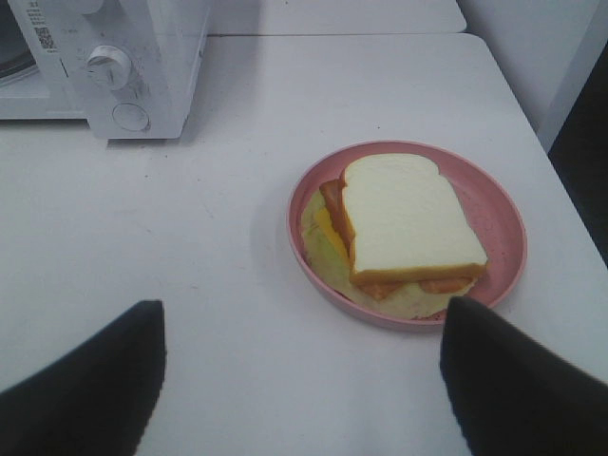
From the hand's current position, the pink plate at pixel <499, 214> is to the right.
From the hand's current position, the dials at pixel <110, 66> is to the left.
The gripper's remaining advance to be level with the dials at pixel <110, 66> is 351 mm.
